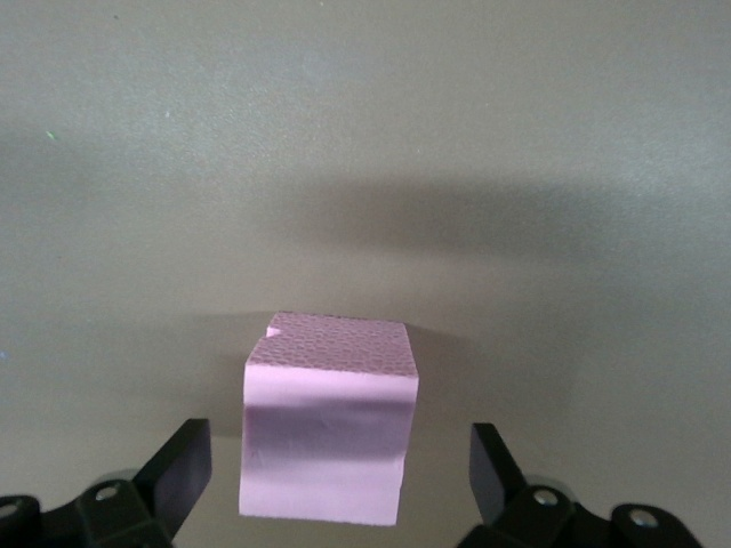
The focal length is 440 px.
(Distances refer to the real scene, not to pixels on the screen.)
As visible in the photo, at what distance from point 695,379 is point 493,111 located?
166mm

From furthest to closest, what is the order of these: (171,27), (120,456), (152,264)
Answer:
1. (120,456)
2. (152,264)
3. (171,27)

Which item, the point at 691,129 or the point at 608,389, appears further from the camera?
the point at 608,389

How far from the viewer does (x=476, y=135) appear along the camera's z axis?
0.19m

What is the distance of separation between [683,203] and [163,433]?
0.27 m

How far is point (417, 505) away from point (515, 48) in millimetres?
224

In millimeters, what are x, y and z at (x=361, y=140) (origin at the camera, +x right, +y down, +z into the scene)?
(-3, -59, 189)

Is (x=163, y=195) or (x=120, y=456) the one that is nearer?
(x=163, y=195)

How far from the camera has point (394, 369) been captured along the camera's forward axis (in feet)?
0.52

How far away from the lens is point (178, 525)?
12.7 centimetres

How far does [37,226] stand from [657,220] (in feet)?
0.92

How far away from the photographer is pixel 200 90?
184 millimetres

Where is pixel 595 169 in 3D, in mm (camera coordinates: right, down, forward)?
(100, -48, 194)

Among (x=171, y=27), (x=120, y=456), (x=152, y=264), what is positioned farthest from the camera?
(x=120, y=456)

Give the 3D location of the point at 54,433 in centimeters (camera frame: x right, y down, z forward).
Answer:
(-15.7, 7.7, 21.9)

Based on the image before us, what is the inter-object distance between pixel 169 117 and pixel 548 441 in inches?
9.29

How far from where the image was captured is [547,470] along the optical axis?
229 mm

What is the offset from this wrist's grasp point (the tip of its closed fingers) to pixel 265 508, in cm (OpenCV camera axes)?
(-2.8, 2.3, -0.1)

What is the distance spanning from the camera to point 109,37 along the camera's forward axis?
0.585 ft

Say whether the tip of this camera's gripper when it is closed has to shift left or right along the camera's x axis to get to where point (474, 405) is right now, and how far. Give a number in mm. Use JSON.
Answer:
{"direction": "right", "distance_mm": 63}

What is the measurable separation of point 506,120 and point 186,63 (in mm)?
136

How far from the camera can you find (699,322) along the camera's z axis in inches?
8.32

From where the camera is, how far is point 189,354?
21.1 centimetres

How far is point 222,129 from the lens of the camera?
0.19 meters

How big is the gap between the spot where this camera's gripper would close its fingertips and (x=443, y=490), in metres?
0.10

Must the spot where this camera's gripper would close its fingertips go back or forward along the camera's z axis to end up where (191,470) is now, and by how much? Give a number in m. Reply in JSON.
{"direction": "back", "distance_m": 0.028}
